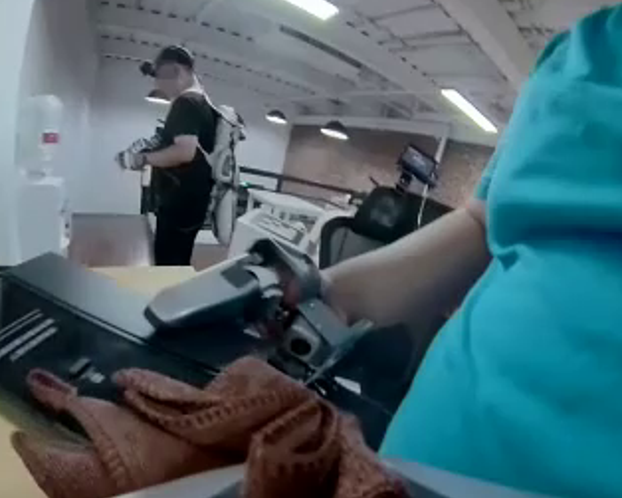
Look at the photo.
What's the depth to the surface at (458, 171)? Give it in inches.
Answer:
205.3
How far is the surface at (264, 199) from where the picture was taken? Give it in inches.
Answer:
125.2
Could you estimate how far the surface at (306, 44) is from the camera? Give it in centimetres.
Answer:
392.1
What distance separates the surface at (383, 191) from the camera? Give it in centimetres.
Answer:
95.7
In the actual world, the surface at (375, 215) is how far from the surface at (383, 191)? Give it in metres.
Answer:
0.081
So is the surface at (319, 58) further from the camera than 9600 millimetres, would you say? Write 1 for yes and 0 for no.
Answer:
0
